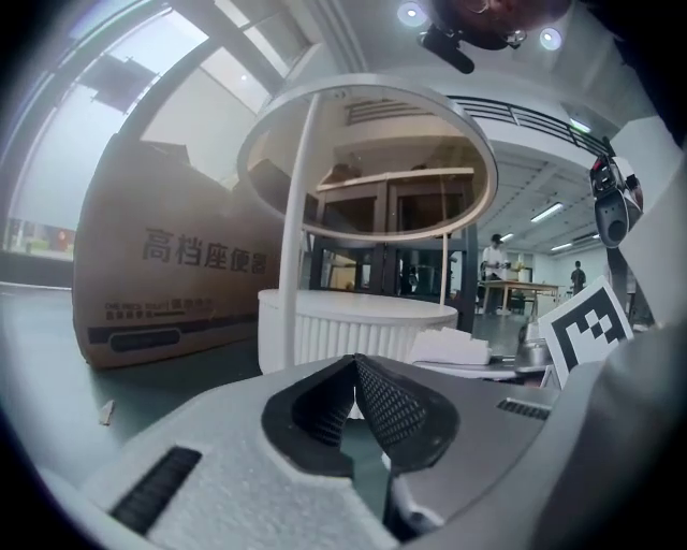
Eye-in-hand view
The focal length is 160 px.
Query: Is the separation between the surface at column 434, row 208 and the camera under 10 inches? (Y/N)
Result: N
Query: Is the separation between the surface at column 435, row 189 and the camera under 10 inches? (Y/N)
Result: N
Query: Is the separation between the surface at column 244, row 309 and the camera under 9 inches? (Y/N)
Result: N
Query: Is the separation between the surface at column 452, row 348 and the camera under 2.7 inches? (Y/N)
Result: N
